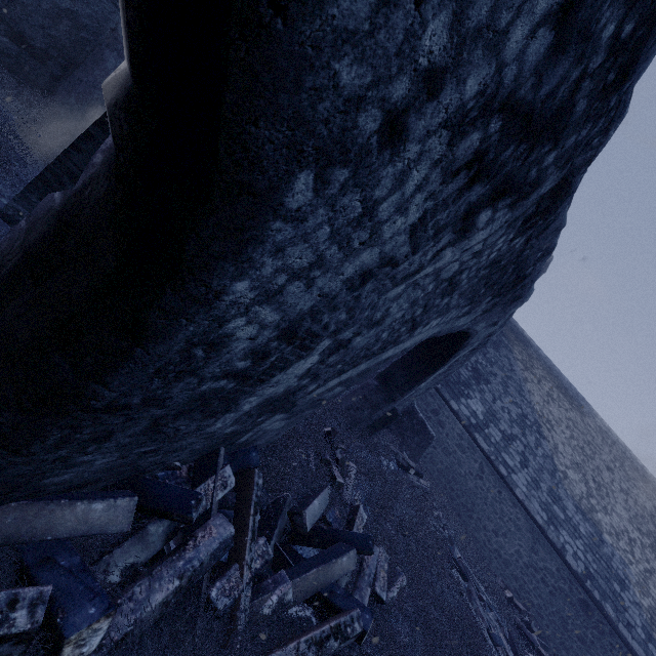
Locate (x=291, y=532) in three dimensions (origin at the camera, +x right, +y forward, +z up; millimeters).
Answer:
(-431, 3881, -2419)

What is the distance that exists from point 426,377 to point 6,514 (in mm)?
7466

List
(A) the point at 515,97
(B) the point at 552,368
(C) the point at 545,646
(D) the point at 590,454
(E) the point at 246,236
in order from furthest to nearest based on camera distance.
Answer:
1. (B) the point at 552,368
2. (D) the point at 590,454
3. (C) the point at 545,646
4. (A) the point at 515,97
5. (E) the point at 246,236

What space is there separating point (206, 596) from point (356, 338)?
206cm

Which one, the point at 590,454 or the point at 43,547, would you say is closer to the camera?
the point at 43,547

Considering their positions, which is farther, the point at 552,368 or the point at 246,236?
the point at 552,368

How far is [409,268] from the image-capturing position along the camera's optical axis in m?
2.00

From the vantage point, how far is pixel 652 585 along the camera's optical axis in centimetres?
1305

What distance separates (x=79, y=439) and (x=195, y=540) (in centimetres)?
142

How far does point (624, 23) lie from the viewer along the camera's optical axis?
121cm

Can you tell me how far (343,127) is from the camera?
0.89 meters

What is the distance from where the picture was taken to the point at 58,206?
1371mm

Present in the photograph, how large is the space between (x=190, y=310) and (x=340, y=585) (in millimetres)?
4086

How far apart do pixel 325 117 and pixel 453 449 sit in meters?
15.3

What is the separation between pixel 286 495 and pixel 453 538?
428 inches

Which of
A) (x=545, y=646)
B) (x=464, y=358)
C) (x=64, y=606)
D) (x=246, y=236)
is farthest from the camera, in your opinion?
(x=545, y=646)

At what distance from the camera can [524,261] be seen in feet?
11.3

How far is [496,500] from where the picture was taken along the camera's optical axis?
13258mm

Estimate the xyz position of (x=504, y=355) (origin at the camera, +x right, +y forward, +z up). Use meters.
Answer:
(9.49, 17.61, -1.46)

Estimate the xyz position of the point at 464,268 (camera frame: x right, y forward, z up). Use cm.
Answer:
(113, 270, 49)

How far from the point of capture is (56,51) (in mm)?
4879

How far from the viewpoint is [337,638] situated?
287 cm

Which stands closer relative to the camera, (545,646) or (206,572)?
(206,572)
